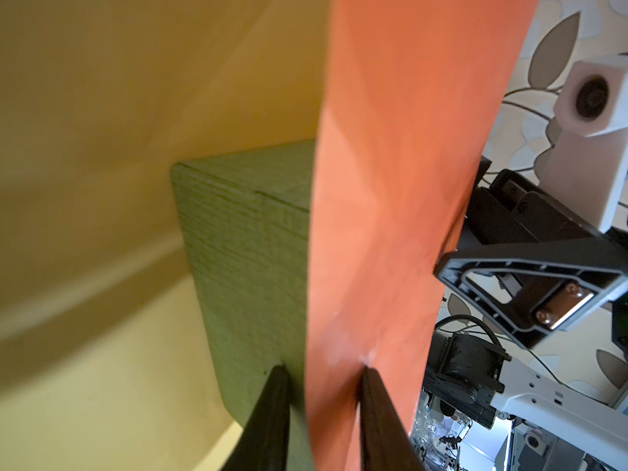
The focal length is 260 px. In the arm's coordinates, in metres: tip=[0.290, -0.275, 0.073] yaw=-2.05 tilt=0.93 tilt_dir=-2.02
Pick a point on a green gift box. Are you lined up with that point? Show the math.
Green gift box: pixel (247, 264)
Spot straight below the gripper: (323, 386)
Error right in the picture ≈ -0.010 m
Error up in the picture ≈ 0.045 m
Picture right, in the arm's axes = (cos(yaw), sin(yaw)) = (cos(-2.05), sin(-2.05)) = (-0.461, -0.887)
Picture up, in the arm's axes = (-sin(yaw), cos(yaw)) = (0.887, -0.461)
Move = error right × picture right + error up × picture up = -0.010 × (-0.461, -0.887) + 0.045 × (0.887, -0.461) = (0.045, -0.012) m
Target = tip + move = (0.290, -0.275) + (0.045, -0.012) = (0.335, -0.287) m
Length of the move = √(0.045² + (-0.012)²) = 0.047 m
Lined up (within 0.02 m)? 0.047 ≥ 0.02, so no
